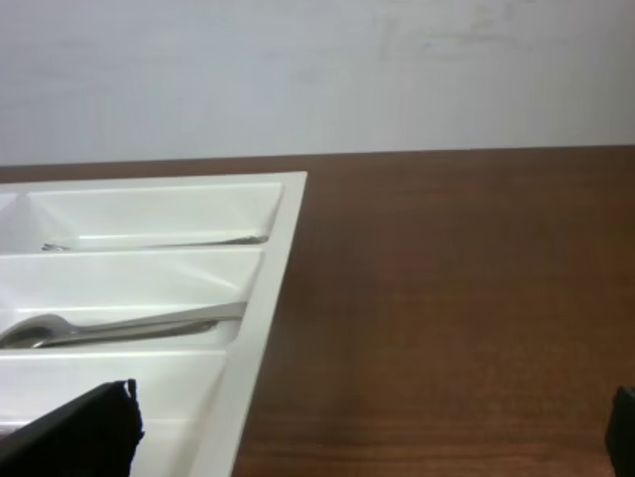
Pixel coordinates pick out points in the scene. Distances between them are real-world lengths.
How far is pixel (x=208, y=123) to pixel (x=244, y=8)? 14.5cm
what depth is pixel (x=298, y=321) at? 38.3cm
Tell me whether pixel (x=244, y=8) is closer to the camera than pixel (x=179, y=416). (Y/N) N
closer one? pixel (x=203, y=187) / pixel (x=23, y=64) pixel (x=203, y=187)
